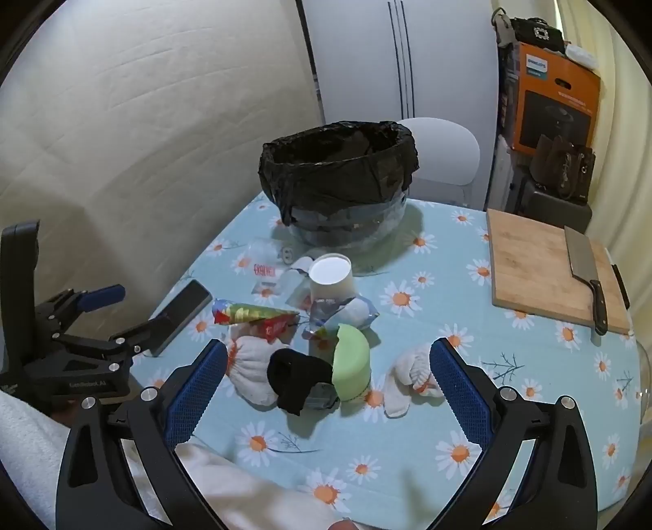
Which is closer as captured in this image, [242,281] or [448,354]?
[448,354]

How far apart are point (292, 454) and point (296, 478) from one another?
0.03 metres

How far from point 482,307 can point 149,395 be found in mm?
399

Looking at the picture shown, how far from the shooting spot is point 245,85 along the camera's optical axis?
557 millimetres

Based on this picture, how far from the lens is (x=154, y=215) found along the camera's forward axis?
0.43m

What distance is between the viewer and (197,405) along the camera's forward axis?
0.08 m

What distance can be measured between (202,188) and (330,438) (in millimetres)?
575

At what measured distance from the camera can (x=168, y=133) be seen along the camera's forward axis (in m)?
0.40

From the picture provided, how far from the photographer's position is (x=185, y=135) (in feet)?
1.46

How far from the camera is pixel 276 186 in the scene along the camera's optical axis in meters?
0.36

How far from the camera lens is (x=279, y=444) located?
0.812 ft

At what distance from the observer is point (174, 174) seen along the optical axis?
45.0cm

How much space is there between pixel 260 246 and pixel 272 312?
0.439 feet

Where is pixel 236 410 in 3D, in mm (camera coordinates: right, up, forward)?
(-119, -186, 284)

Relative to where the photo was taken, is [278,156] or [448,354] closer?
[448,354]

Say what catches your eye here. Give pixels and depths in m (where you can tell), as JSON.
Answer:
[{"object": "wooden cutting board", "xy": [542, 265]}, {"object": "cleaver", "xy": [585, 277]}, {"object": "green cup", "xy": [351, 363], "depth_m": 0.229}, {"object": "black sock", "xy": [300, 375], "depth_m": 0.233}]

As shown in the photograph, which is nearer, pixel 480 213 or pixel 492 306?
pixel 492 306

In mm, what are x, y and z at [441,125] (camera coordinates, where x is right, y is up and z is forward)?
(463, 579, 797)
